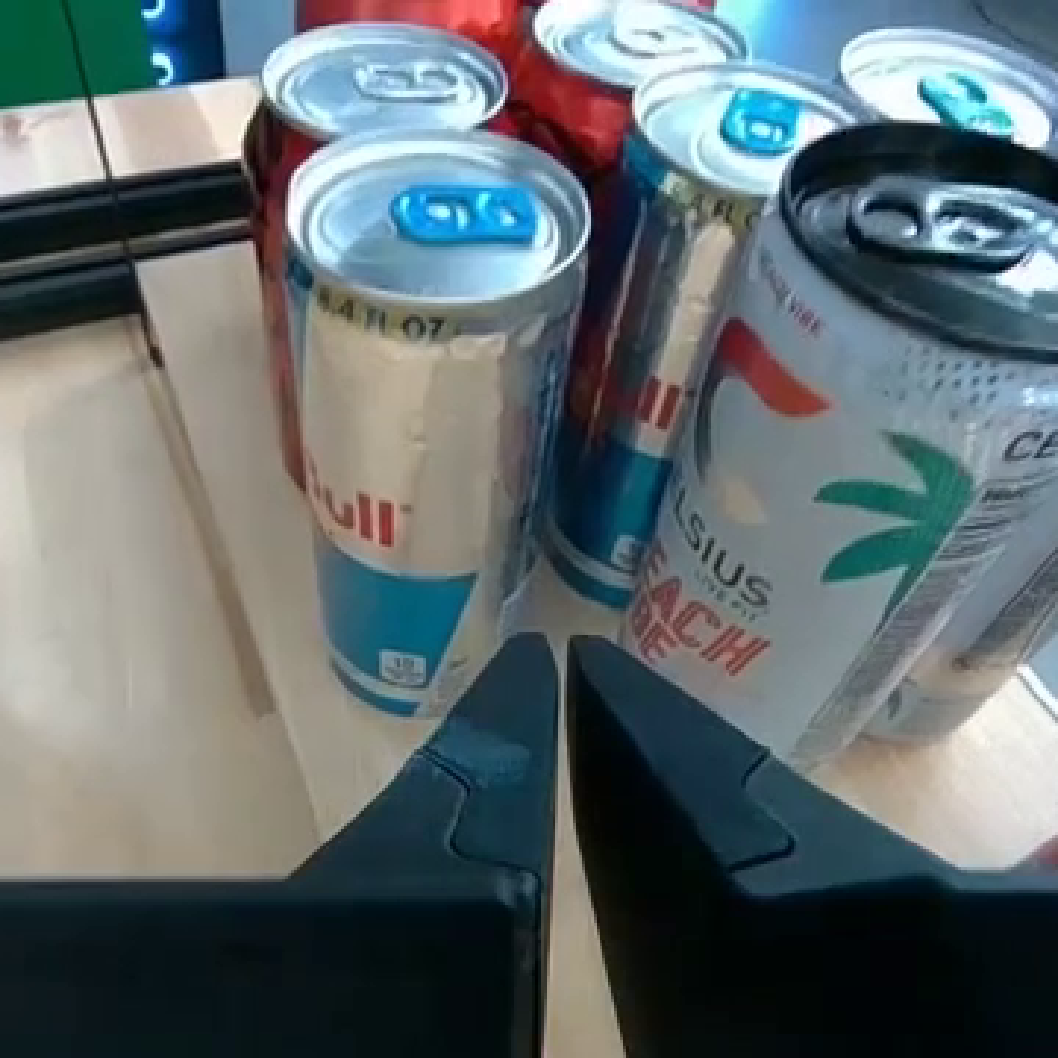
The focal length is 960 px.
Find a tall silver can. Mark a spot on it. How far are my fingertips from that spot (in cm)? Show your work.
Where the fingertips would meet: at (579, 682), depth: about 10.9 cm
Tall silver can: at (953, 292), depth: about 12.3 cm
Forward = object depth - fingertip depth = 12.3 - 10.9 = 1.4 cm
Right of the fingertips: about 5.0 cm
Down from the fingertips: about -4.8 cm
Distance = sqrt(forward^2 + right^2 + down^2) = sqrt(1.4^2 + 5.0^2 + (-4.8)^2) = 7.1 cm
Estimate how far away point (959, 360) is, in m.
0.116
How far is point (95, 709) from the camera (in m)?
0.290
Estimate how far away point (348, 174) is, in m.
0.164
